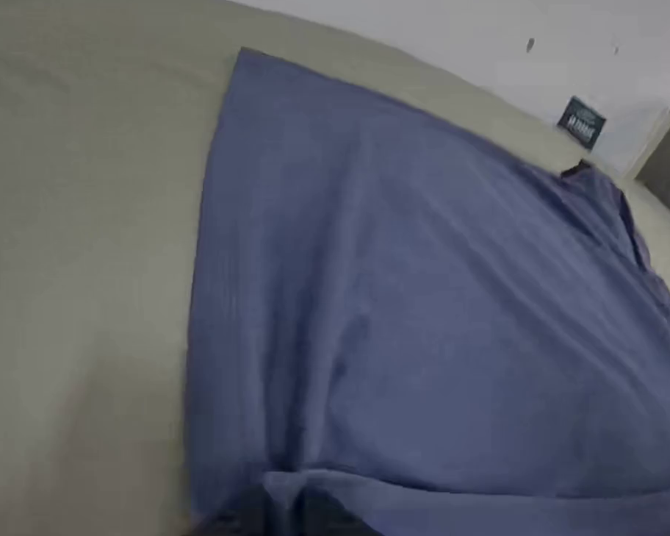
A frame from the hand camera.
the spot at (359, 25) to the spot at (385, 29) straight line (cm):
6.7
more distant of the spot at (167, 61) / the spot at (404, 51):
spot at (404, 51)
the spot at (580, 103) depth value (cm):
113.2
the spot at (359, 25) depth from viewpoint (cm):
95.8
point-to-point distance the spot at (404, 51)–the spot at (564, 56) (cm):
49.6
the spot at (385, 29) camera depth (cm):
97.0
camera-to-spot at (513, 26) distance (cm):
97.5
